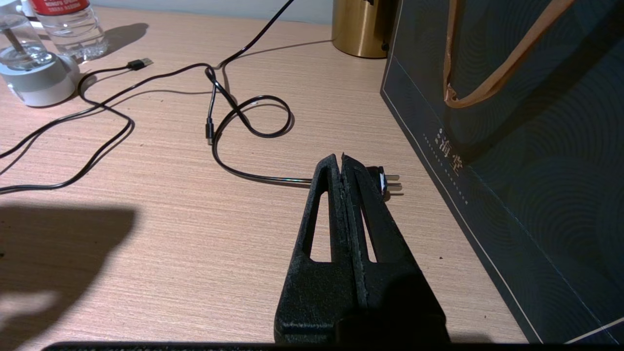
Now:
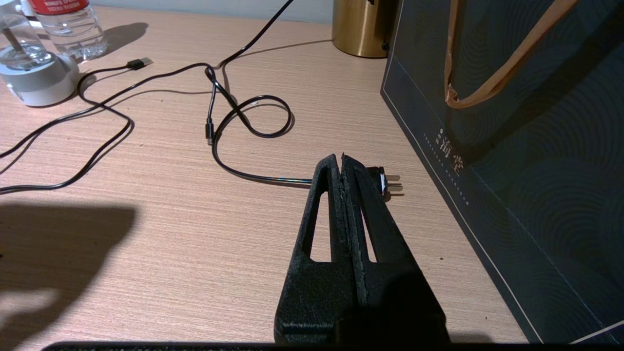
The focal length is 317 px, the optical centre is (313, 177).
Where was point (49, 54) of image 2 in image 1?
[50, 55]
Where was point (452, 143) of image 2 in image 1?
[451, 142]
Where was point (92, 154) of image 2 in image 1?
[92, 154]
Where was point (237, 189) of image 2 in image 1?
[237, 189]
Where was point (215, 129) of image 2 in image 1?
[215, 129]
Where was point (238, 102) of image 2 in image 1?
[238, 102]
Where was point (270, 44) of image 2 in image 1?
[270, 44]
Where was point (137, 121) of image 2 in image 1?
[138, 121]
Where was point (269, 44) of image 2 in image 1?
[269, 45]
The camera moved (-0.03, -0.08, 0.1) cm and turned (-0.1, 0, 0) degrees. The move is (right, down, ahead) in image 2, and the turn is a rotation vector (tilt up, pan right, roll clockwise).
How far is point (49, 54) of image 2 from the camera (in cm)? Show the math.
Same point in image 1: (50, 55)
Lens distortion: small
Corrected for the turn = (50, 55) rotated by (0.1, 0, 0) degrees = (50, 54)
Shift in x = 50 − 49 = 1 px, too small to triangulate
Depth ≈ 37.0 cm
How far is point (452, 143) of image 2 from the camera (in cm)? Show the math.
Same point in image 1: (451, 142)
Lens distortion: small
Corrected for the turn = (451, 142) rotated by (0.1, 0, 0) degrees = (451, 141)
Shift in y = 141 − 143 = -2 px, too small to triangulate
Depth ≈ 27.7 cm
